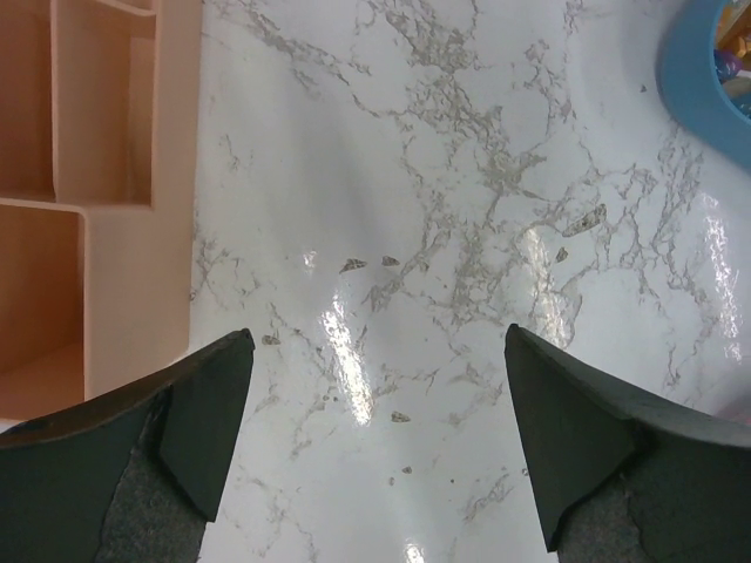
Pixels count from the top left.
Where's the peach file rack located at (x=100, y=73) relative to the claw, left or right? For the peach file rack located at (x=100, y=73), it's left.
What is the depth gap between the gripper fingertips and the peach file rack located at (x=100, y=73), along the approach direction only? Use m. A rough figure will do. 0.12 meters.
